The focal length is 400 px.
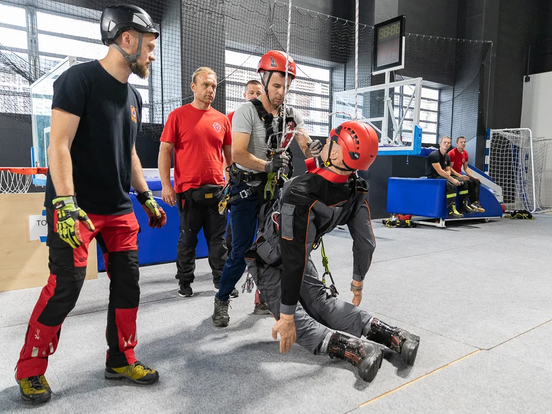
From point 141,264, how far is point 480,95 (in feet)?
31.6

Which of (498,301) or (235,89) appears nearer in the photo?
(498,301)

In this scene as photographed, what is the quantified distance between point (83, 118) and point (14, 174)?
4705 millimetres

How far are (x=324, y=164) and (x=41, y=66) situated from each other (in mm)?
5127

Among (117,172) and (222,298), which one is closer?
(117,172)

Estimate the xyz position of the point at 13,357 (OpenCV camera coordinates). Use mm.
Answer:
(-1362, 780, 2088)

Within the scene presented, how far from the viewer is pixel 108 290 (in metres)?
3.29

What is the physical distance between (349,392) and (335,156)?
3.37 ft

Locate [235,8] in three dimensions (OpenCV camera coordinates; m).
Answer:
(-0.70, -3.43, 6.99)

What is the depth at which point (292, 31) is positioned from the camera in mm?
7811

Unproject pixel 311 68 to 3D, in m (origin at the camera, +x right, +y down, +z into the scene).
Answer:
(0.73, -2.81, 8.23)

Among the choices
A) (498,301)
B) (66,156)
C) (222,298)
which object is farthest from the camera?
(498,301)

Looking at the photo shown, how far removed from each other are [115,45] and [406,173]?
8663 millimetres

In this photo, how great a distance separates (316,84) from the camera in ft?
26.4

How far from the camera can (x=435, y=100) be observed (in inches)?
406

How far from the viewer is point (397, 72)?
901 centimetres

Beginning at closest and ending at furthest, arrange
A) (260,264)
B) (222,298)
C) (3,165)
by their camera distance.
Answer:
(260,264)
(222,298)
(3,165)

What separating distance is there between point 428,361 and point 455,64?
10040 millimetres

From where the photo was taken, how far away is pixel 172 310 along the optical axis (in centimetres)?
282

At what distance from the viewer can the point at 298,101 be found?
24.8 ft

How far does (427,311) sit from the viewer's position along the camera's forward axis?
9.24ft

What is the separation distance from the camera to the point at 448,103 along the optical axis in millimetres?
10366

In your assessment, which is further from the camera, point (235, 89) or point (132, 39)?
point (235, 89)
